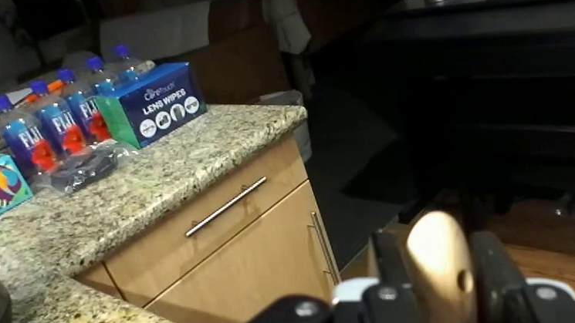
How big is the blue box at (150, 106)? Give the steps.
Real size ≈ 20.1 cm
Edge pixels: (108, 127), (195, 84)
Apparent size = √((195 − 108)² + (127 − 84)²) = 97 px
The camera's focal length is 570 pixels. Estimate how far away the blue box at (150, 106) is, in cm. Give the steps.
Distance = focal length × real size / apparent size = 570 × 20.1 / 97 = 118.1 cm
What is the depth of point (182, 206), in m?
0.965
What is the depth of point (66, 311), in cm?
69.3
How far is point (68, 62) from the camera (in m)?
3.725
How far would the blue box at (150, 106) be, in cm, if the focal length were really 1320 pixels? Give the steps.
Distance = focal length × real size / apparent size = 1320 × 20.1 / 97 = 273.5 cm
